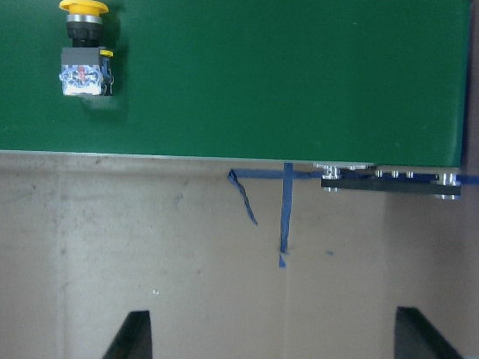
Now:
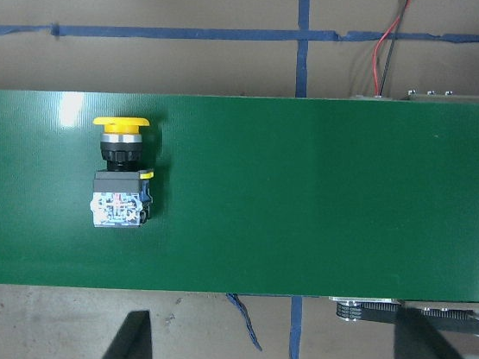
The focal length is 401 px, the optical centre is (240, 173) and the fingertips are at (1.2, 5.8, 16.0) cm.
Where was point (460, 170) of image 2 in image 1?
[425, 53]
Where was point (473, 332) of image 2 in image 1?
[433, 193]
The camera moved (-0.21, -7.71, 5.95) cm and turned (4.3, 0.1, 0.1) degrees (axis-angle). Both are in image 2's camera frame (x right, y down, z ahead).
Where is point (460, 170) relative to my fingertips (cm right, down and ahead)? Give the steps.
Same point in image 1: (425, 53)
Lens distortion: small
Without the rotation = (425, 53) rotated by (-4.3, -0.1, -0.1) degrees = (420, 85)
Parallax in y = 85 - 170 = -85 px
Pixels from centre = 85 - 173 = -88 px
Depth = (focal length * move down - pixels from centre * move ahead) / parallax = (401 * (-7.71) - (-88) * 5.95) / (-85) = (-3091.71 - (-523.6)) / (-85) = -2568.11 / (-85) = 30.2 cm
Right of the camera = (x - centre x) * depth / focal length = (460 - 240) * 30.2 / 401 = 16.6 cm
Down from the camera = (y - centre y) * depth / focal length = (170 - 173) * 30.2 / 401 = -0.2 cm
From the fingertips = (right, down, depth) - fingertips = (16.6, -0.2, 30.2) - (1.2, 5.8, 16.0) = (15.4, -6.0, 14.2) cm
Between the fingers? no
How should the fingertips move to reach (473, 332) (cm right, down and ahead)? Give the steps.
Same point in image 1: (433, 193)
Lens distortion: small
Without the rotation = (433, 193) rotated by (-4.3, -0.1, -0.1) degrees = (433, 223)
Parallax in y = 223 - 332 = -109 px
Pixels from centre = 223 - 173 = 50 px
Depth = (focal length * move down - pixels from centre * move ahead) / parallax = (401 * (-7.71) - 50 * 5.95) / (-109) = (-3091.71 - 297.5) / (-109) = -3389.21 / (-109) = 31.1 cm
Right of the camera = (x - centre x) * depth / focal length = (473 - 240) * 31.1 / 401 = 18.1 cm
Down from the camera = (y - centre y) * depth / focal length = (332 - 173) * 31.1 / 401 = 12.3 cm
From the fingertips = (right, down, depth) - fingertips = (18.1, 12.3, 31.1) - (1.2, 5.8, 16.0) = (16.9, 6.5, 15.1) cm
Between the fingers? no
